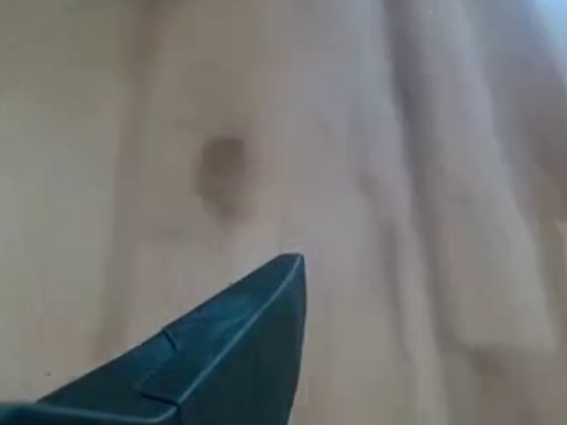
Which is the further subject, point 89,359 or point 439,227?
point 439,227

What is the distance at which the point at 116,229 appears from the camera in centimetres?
18.7

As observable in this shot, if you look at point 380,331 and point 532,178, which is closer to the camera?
point 380,331

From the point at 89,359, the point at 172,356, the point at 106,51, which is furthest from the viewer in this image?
the point at 106,51

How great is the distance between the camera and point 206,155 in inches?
8.12

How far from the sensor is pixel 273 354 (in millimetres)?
88

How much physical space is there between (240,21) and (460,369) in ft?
0.501

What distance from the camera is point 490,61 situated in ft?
0.863

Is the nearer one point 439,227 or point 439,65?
point 439,227

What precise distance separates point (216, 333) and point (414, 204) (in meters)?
0.146

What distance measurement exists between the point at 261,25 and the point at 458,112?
8.5 cm

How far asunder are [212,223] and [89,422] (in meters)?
0.145

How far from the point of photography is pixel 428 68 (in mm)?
251

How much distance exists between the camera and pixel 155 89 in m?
0.217

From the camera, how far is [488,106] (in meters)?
0.247

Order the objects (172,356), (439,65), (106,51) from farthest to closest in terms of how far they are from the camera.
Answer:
(439,65)
(106,51)
(172,356)

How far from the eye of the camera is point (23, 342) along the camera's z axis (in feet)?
0.548

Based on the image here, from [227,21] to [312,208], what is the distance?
87 mm

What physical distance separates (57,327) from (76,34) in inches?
4.12

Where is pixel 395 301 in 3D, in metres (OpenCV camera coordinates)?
(0.035, 0.028, 0.191)

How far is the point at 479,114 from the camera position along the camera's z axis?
243mm

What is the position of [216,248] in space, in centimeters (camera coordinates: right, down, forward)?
(-1.9, 1.0, 18.9)

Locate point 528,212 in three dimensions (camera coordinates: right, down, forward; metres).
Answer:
(0.092, 0.000, 0.220)
